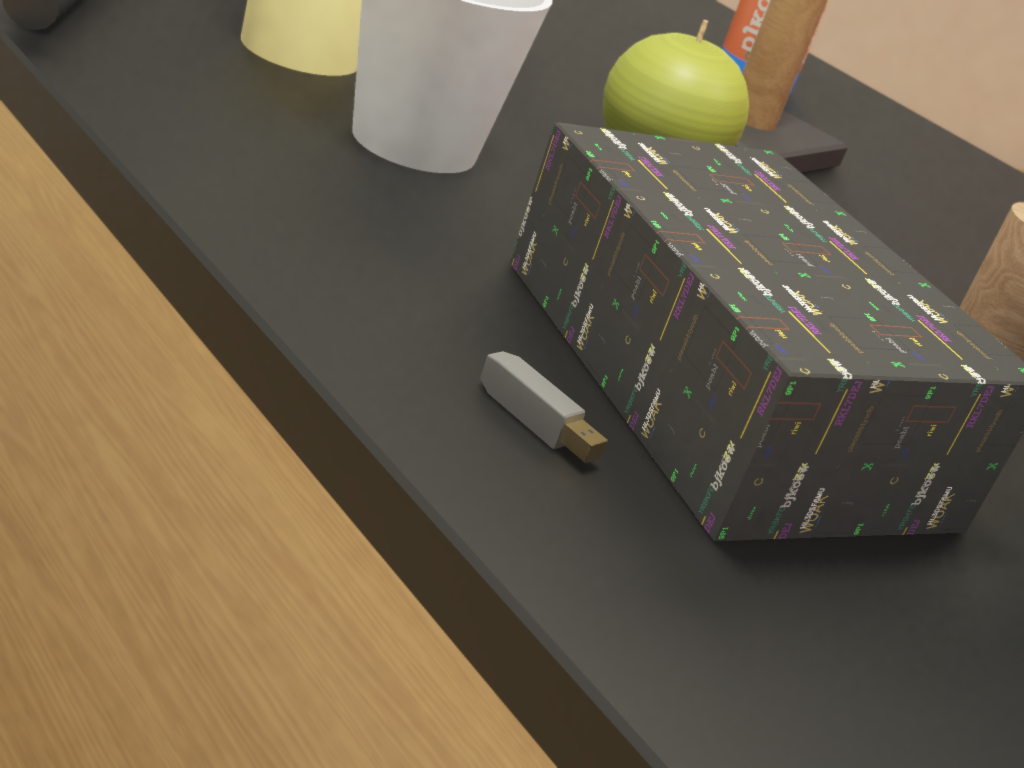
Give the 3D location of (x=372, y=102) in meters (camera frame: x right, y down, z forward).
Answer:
(-0.060, -0.120, 0.567)

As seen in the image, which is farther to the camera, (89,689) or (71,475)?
(71,475)

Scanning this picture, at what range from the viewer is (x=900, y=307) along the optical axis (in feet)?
1.420

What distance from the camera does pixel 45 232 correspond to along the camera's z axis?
6.489 ft

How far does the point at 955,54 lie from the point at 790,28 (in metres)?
3.306

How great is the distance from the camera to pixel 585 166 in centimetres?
47.1

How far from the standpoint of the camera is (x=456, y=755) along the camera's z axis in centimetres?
133.4

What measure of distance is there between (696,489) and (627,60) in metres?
0.295

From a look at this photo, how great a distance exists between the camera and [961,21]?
144.73 inches

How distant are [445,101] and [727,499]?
0.795 ft

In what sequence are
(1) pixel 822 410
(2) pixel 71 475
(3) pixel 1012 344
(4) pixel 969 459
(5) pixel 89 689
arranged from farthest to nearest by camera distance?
(2) pixel 71 475, (5) pixel 89 689, (3) pixel 1012 344, (4) pixel 969 459, (1) pixel 822 410

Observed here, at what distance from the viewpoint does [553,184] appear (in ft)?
1.612

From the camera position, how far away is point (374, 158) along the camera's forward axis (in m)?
0.574

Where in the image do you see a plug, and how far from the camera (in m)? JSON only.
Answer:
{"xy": [540, 406], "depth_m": 0.416}

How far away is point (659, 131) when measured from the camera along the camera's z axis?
2.046 feet

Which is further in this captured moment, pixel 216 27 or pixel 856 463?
pixel 216 27

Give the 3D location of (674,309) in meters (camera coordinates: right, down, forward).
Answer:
(0.051, -0.024, 0.419)

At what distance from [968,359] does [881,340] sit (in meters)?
0.030
